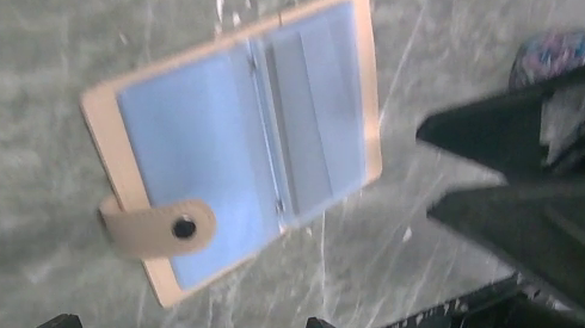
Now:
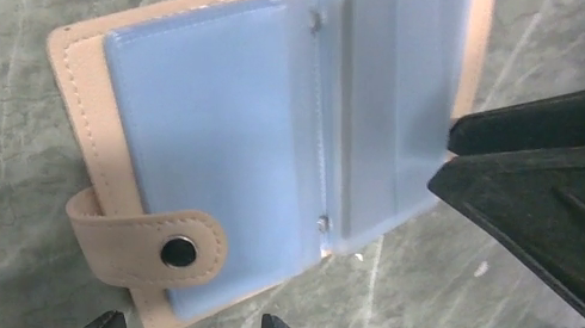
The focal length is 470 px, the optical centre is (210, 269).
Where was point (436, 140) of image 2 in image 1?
[351, 136]
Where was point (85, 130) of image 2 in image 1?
[108, 155]
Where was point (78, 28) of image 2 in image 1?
[98, 88]
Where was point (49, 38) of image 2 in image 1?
[81, 97]
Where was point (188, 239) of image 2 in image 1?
[189, 220]
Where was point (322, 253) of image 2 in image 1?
[281, 230]
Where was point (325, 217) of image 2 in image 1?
[279, 202]
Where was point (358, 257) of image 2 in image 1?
[308, 231]
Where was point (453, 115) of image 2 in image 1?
[362, 119]
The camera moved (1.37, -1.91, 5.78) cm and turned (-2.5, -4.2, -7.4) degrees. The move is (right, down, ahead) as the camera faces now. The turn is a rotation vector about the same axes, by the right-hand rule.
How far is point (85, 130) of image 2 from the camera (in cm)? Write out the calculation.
Match in image 1: (108, 155)
Lens distortion: small
With the camera's turn undone = (108, 155) rotated by (2.5, 4.2, 7.4) degrees = (159, 125)
Disparity in x = 159 - 85 = 74 px
Pixels from centre = 159 - 210 = -51 px
Depth = (focal length * move right - pixels from centre * move ahead) / disparity = (470 * 1.37 - (-51) * 5.78) / 74 = (643.9 - (-294.78)) / 74 = 938.68 / 74 = 12.7 cm
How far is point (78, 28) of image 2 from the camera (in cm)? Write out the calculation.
Match in image 1: (98, 88)
Lens distortion: small
With the camera's turn undone = (98, 88) rotated by (2.5, 4.2, 7.4) degrees = (158, 56)
Disparity in x = 158 - 78 = 80 px
Pixels from centre = 158 - 210 = -52 px
Depth = (focal length * move right - pixels from centre * move ahead) / disparity = (470 * 1.37 - (-52) * 5.78) / 80 = (643.9 - (-300.56)) / 80 = 944.46 / 80 = 11.8 cm
